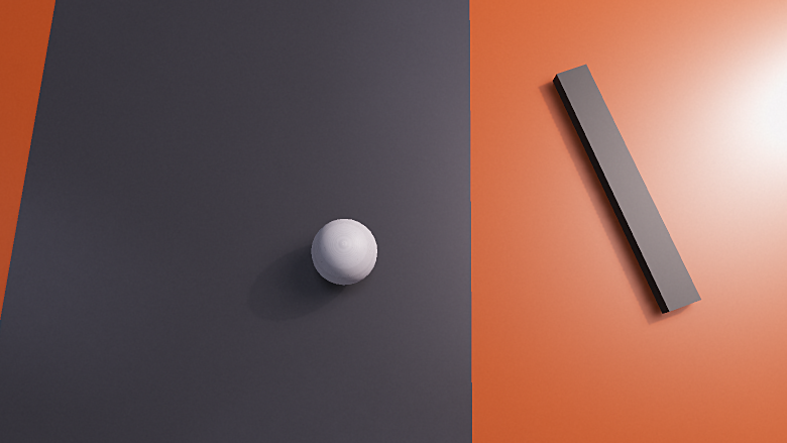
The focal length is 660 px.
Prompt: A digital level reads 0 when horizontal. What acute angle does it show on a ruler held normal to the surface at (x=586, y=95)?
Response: 90 degrees.

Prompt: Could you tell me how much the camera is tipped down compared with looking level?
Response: 73 degrees.

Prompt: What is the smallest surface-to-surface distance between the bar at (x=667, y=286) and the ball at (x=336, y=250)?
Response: 155mm.

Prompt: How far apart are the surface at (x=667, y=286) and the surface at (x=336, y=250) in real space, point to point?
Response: 206mm.

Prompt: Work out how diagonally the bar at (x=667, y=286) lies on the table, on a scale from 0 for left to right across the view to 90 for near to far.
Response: 70 degrees.

